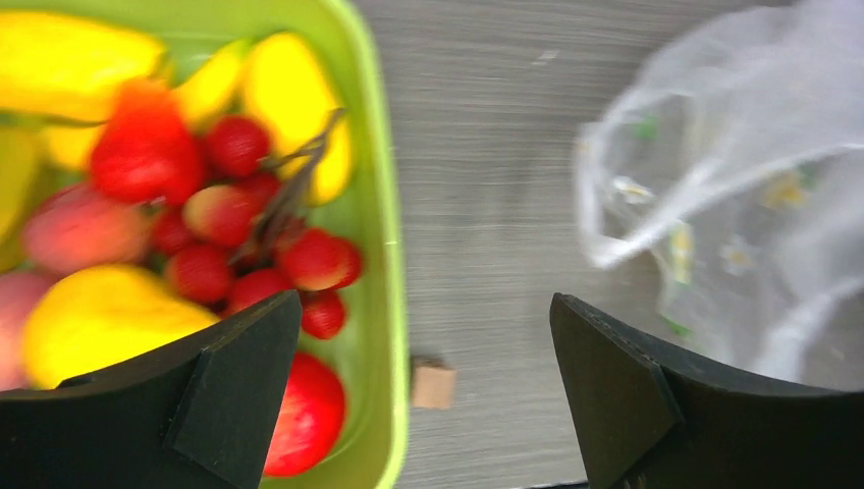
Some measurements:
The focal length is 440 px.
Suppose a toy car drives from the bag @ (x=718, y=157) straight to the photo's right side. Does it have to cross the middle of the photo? No.
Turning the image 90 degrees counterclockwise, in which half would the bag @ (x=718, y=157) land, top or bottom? Top.
